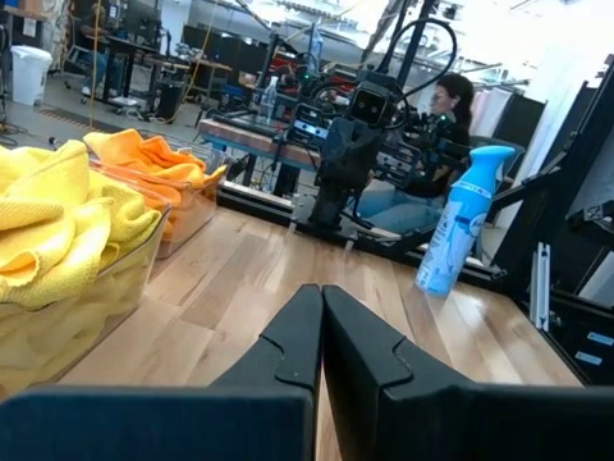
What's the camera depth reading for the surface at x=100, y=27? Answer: Approximately 419.5 centimeters.
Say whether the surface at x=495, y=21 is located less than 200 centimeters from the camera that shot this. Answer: Nope
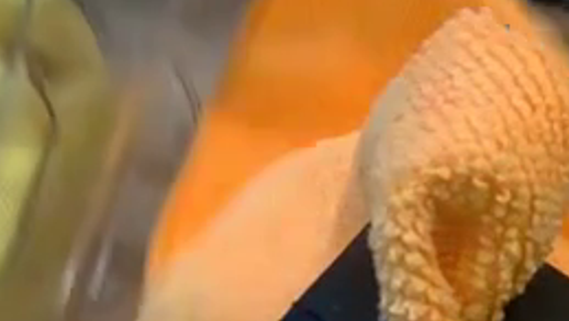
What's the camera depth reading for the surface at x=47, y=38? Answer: Approximately 26.5 centimeters.
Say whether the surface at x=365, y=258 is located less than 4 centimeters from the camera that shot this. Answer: Nope
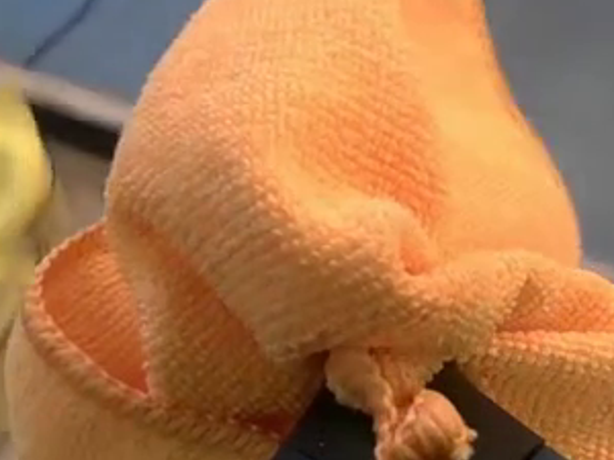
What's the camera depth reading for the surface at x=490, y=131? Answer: Approximately 12.4 centimeters.
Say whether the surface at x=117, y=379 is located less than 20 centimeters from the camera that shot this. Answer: Yep
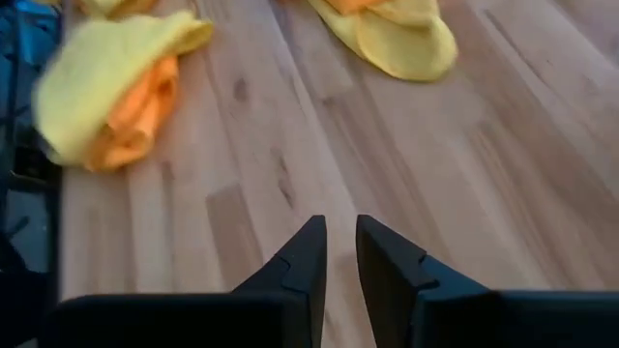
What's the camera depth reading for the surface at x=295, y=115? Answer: Approximately 30.9 centimeters.
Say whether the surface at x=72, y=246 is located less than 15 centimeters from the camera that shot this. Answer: Nope
